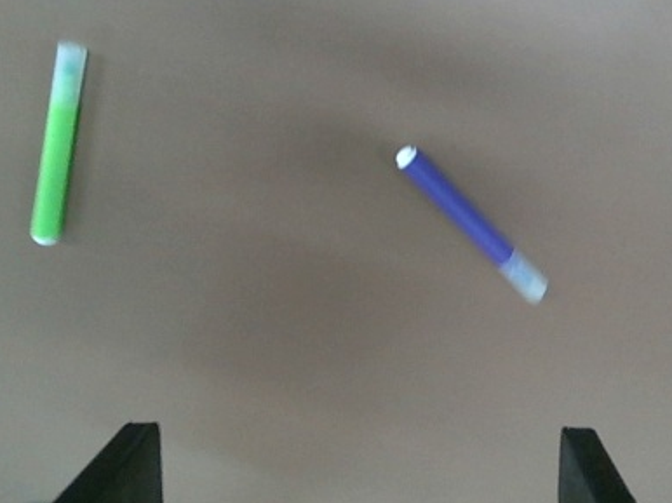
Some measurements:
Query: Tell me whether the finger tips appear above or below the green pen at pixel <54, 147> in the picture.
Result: In the picture, the finger tips are below the green pen at pixel <54, 147>.
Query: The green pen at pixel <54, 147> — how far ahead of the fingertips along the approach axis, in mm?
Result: Still 250 millimeters.
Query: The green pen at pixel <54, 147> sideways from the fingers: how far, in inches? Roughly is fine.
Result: 8 inches to the left, approximately.
